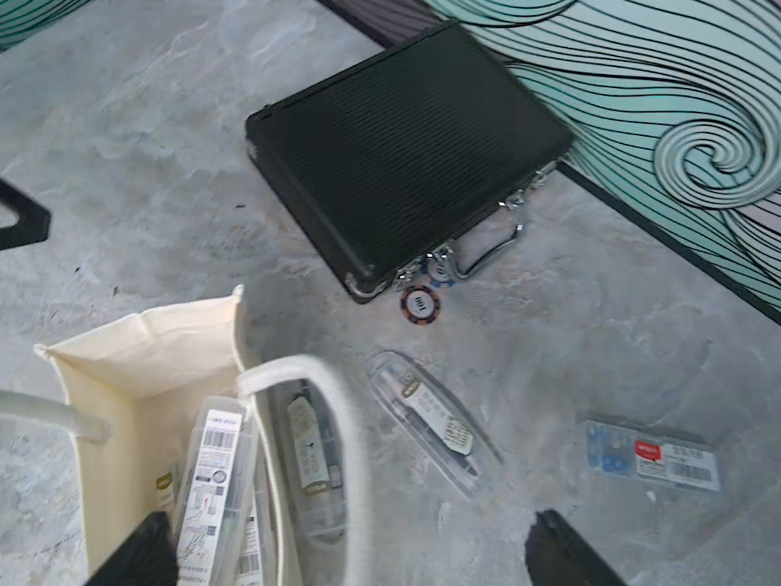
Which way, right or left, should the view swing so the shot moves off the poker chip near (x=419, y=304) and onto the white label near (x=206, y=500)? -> left
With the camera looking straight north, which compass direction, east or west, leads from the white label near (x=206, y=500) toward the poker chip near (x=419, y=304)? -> east
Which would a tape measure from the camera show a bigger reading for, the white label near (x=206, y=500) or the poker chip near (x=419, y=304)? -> the poker chip
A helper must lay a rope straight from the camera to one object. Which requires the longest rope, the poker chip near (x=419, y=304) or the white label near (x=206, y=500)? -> the poker chip
